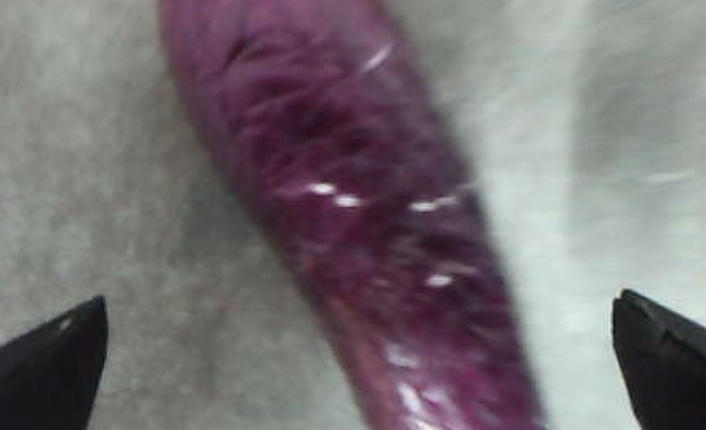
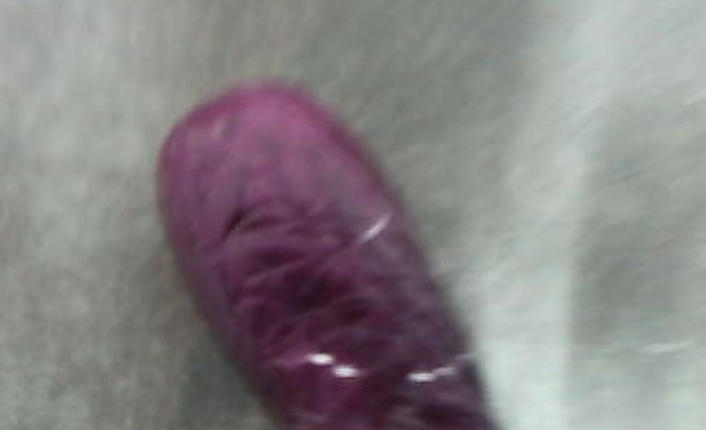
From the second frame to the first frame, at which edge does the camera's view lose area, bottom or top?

Top.

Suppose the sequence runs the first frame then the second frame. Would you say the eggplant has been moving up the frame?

No.

